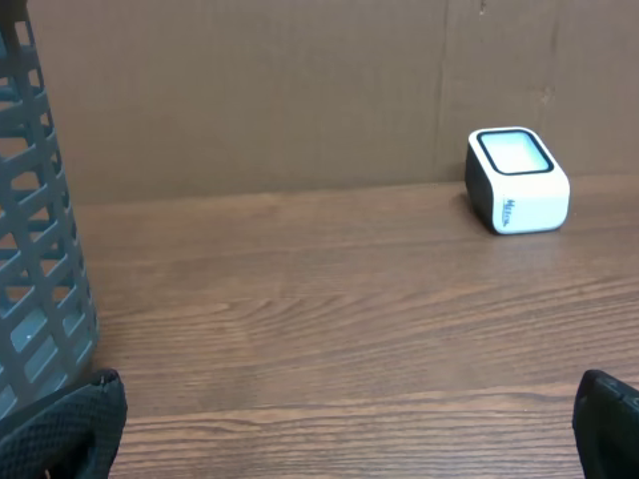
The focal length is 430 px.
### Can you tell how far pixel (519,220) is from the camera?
About 18.7 in.

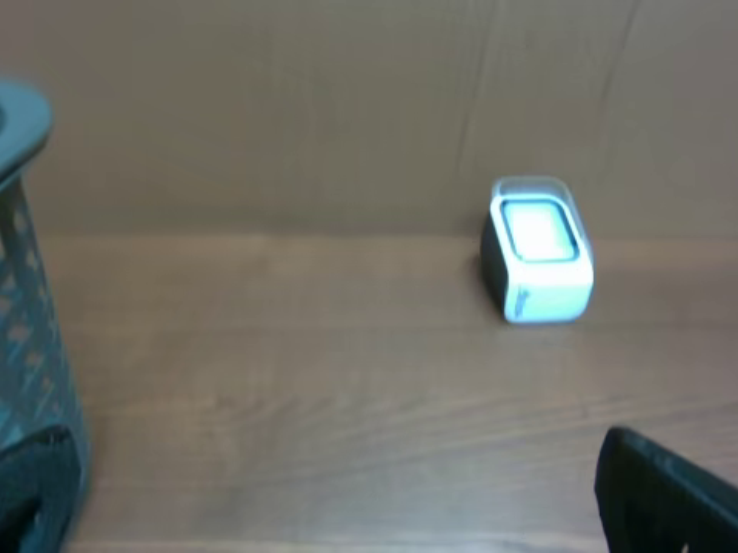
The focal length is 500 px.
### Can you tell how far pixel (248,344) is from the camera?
About 19.2 in.

